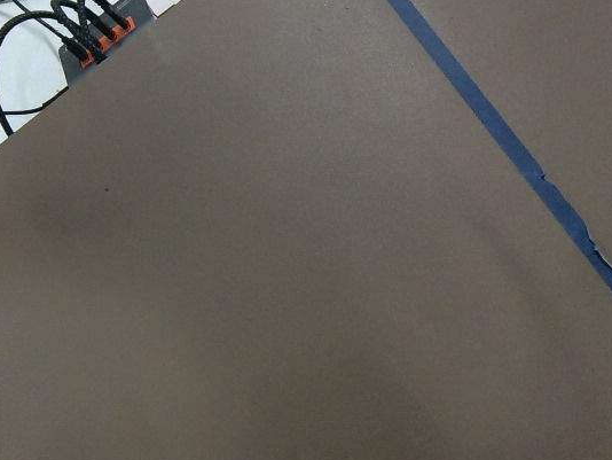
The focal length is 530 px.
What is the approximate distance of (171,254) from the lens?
1.074ft

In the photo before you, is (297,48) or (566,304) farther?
(297,48)

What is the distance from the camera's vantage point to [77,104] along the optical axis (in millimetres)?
358

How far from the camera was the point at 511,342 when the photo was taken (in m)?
0.275

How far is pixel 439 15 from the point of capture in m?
0.306

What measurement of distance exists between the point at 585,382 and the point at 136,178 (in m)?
0.280

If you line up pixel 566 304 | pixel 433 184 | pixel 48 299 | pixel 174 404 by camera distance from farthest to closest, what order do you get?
pixel 48 299 → pixel 174 404 → pixel 433 184 → pixel 566 304

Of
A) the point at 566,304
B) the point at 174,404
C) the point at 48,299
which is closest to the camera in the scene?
the point at 566,304

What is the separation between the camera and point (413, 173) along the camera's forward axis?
29.8 cm

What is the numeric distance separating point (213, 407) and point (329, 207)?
5.27 inches

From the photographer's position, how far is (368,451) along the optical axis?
0.285 meters

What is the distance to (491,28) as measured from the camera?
11.71 inches

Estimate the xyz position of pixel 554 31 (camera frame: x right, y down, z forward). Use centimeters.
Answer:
(13.7, -10.9, 28.9)

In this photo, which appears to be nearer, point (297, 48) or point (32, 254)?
point (297, 48)

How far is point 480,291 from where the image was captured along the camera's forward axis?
281 mm

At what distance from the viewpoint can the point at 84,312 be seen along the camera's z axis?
1.104 feet

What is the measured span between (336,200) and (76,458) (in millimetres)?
222

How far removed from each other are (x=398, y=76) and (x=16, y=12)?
41.6cm

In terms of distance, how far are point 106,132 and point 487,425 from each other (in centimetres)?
28.9

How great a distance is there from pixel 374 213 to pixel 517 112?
95mm

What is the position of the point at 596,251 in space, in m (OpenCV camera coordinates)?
(0.148, 0.011, 0.269)

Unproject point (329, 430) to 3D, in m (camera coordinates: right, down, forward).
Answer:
(0.013, 0.109, 0.292)

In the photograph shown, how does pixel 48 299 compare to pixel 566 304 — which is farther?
pixel 48 299
